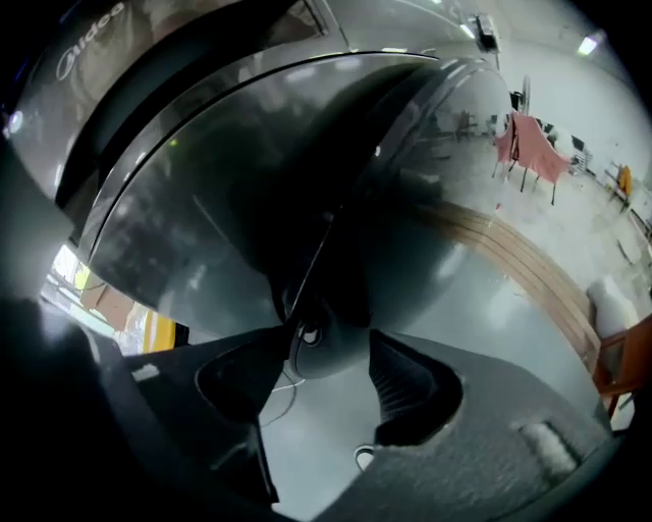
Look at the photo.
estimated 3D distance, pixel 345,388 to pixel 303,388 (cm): 18.1
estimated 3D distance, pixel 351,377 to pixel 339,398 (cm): 9.6
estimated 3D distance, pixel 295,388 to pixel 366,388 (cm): 29.3
